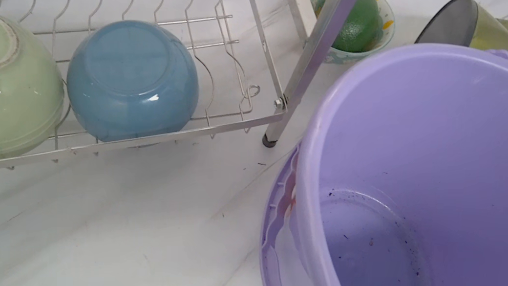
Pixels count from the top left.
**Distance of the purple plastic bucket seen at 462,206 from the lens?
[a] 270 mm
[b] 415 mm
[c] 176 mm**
[a] 270 mm

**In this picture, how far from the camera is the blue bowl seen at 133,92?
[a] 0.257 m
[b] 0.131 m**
[a] 0.257 m

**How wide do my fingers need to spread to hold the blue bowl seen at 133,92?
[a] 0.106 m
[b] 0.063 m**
[a] 0.106 m

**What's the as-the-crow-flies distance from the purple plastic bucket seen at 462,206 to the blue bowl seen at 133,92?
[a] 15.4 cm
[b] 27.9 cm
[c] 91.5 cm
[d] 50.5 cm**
[b] 27.9 cm

